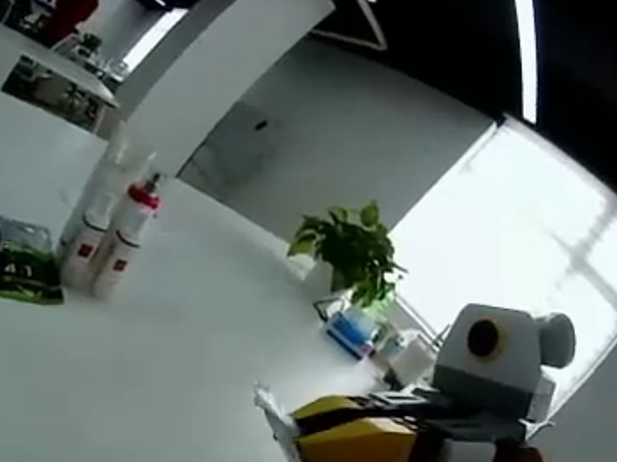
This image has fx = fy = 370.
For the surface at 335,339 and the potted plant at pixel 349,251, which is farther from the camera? The potted plant at pixel 349,251 sits farther back.
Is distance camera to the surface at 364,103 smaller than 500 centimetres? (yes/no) yes
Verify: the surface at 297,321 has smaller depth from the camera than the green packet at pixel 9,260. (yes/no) no
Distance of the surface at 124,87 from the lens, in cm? About 270.5 centimetres.
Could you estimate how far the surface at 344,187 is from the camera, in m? Around 2.928 metres.
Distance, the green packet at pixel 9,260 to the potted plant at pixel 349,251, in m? Looks like 1.006 metres.
